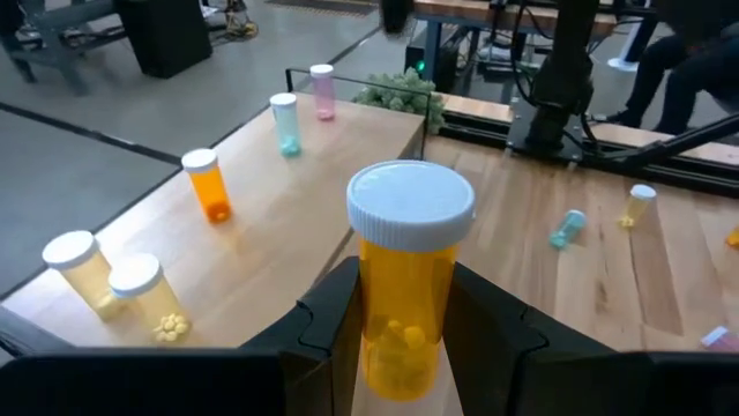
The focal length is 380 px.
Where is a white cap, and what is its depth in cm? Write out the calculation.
Location: (409, 195)
Edge pixels: (348, 206), (473, 206)
Size in the image = 473 - 348 = 125 px
Actual size ≈ 2.8 cm
Depth = focal length × actual size / size in the image = 380 × 2.8 / 125 = 8.5 cm
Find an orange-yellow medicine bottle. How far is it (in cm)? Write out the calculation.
Location: (201, 157)
Edge pixels: (195, 150), (226, 218)
Size in the image = √((226 - 195)² + (218 - 150)²) = 75 px
Actual size ≈ 6.3 cm
Depth = focal length × actual size / size in the image = 380 × 6.3 / 75 = 31.9 cm
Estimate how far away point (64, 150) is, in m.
2.167
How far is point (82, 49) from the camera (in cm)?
279.1
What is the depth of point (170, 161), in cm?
208.9
